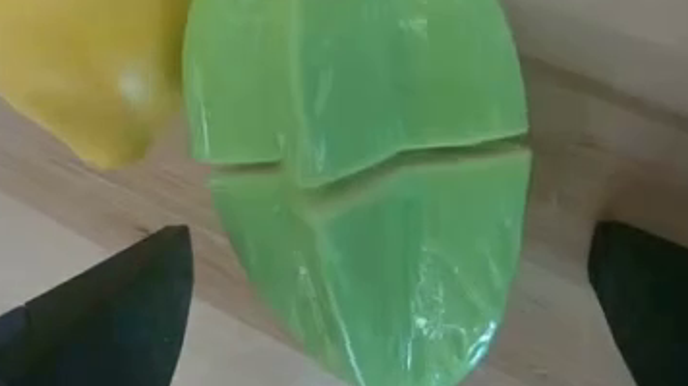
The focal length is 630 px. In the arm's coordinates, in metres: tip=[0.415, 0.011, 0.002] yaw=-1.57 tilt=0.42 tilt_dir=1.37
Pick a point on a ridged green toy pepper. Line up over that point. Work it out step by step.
Ridged green toy pepper: at (364, 145)
Spot straight below the gripper: (398, 244)
Offset right in the image ≈ 0.002 m
Offset up in the image ≈ 0.024 m
Image right, in the arm's axes = (cos(yaw), sin(yaw)) = (cos(-1.57), sin(-1.57)) = (0.001, -1.000)
Image up, in the arm's axes = (-sin(yaw), cos(yaw)) = (1.000, 0.001)
Move = offset right · image right + offset up · image up = 0.002 · (0.001, -1.000) + 0.024 · (1.000, 0.001) = (0.024, -0.002) m
Target = tip + move = (0.415, 0.011) + (0.024, -0.002) = (0.439, 0.009) m
Distance to move = √(0.024² + (-0.002)²) = 0.024 m
Already lined up (within 0.02 m)? 0.024 ≥ 0.02, so no
